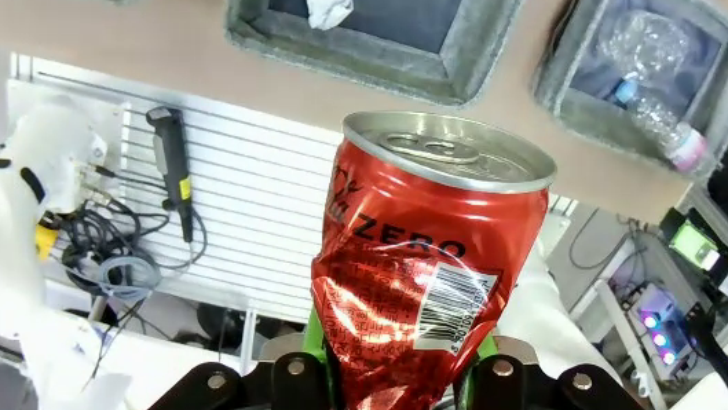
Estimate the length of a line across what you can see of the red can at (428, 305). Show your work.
Real span: about 4.5 cm
Opposite edges: (311, 278), (497, 321)
Span in pixels = sqrt((497 - 311)^2 + (321 - 278)^2) = 191 px
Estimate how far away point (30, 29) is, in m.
0.48
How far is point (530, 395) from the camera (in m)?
0.11
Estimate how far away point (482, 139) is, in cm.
13.2
